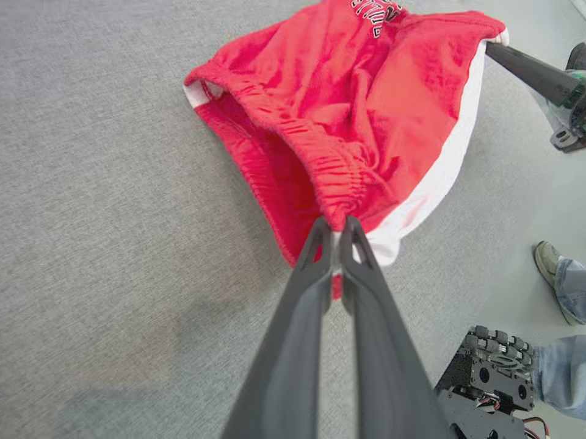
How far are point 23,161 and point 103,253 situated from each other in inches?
2.80

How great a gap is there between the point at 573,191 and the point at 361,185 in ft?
5.40

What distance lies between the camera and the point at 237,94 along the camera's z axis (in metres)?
0.19

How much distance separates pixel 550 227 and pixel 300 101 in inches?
54.05

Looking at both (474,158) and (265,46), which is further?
(474,158)

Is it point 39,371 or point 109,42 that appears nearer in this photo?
point 39,371

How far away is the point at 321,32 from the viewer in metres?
0.24

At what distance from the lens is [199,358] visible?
185 millimetres

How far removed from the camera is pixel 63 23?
22.3 cm

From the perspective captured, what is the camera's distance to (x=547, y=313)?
958mm

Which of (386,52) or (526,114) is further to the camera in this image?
(526,114)

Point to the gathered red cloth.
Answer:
(353, 121)

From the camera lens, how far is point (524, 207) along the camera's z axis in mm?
384

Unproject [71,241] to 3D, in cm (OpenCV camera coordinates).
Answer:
(-12.4, 1.2, 17.9)

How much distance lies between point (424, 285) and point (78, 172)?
277mm

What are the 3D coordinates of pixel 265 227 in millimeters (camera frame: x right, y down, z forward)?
(-19, 6, 221)

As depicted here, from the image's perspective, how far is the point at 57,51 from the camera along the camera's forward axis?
0.700 feet

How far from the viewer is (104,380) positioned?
0.548 ft
